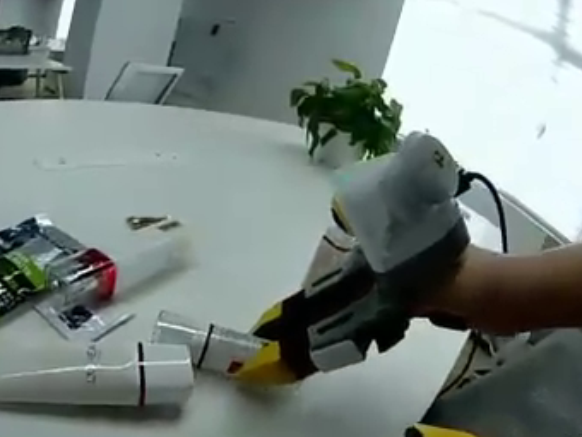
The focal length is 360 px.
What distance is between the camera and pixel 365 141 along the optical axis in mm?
1075

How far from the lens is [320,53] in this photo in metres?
2.79

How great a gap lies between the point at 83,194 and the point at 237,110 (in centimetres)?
304.1

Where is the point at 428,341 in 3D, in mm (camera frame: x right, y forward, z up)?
(185, 426, -148)

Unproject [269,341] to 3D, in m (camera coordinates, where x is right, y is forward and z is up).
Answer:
(-0.015, 0.274, -0.096)

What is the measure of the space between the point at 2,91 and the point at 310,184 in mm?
3307

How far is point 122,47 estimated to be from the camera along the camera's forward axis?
2.46 metres

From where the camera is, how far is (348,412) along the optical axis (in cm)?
27.2

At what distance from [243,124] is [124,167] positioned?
0.85 metres

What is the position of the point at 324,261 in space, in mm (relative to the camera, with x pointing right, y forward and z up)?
(34, 357, -41)

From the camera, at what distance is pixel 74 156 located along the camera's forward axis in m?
0.54

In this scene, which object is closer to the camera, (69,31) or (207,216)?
(207,216)

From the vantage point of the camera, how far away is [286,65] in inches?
116.73

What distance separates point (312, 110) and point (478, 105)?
5.637ft

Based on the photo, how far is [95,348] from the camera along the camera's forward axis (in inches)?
7.72

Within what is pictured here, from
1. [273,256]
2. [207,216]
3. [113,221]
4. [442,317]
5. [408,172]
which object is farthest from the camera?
[207,216]

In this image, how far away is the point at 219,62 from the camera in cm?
333.7

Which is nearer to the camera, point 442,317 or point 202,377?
point 442,317

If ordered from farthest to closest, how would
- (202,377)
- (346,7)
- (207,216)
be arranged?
(346,7) → (207,216) → (202,377)

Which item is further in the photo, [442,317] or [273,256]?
[273,256]

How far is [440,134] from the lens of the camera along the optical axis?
2.39 m

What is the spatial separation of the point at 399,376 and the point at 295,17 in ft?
10.34

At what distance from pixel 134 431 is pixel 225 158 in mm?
685
